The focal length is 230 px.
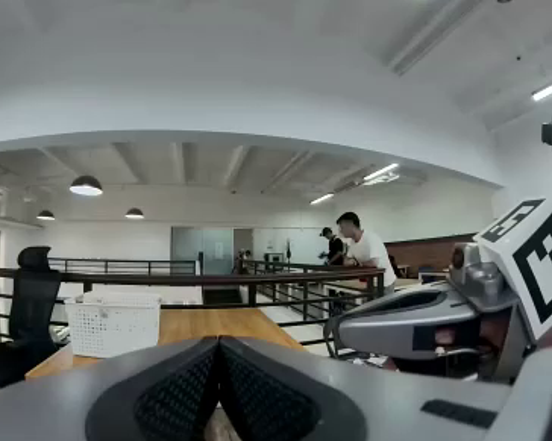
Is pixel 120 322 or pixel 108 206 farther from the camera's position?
pixel 108 206

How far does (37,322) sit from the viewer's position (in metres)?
0.890

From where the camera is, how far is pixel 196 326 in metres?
1.117

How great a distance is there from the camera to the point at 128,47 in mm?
1602

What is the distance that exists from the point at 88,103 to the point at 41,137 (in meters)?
0.511

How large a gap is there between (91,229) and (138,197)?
1867 mm

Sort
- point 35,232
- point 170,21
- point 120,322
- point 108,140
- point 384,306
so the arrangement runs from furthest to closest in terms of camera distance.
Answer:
1. point 35,232
2. point 170,21
3. point 108,140
4. point 120,322
5. point 384,306

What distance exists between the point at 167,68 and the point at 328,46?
1.868m

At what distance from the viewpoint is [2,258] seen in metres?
3.704

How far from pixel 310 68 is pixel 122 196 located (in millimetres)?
6275

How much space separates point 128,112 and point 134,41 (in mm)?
913

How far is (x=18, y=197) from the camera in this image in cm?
336.5

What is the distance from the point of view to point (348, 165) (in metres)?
5.963

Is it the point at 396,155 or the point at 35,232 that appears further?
the point at 35,232

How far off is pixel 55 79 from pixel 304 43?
8.630 ft

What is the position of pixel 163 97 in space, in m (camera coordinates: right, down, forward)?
(-0.904, -1.067, 1.642)

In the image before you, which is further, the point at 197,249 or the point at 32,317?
the point at 197,249

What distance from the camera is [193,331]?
40.82 inches

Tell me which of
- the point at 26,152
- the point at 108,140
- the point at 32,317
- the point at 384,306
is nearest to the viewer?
the point at 384,306

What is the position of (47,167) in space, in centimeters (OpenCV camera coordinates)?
(-561.2, -144.8, 386.9)

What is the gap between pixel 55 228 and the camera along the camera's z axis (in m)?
5.081

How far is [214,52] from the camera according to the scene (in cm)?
189.1

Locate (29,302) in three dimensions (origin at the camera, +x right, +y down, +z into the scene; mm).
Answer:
(-1620, 571, 919)
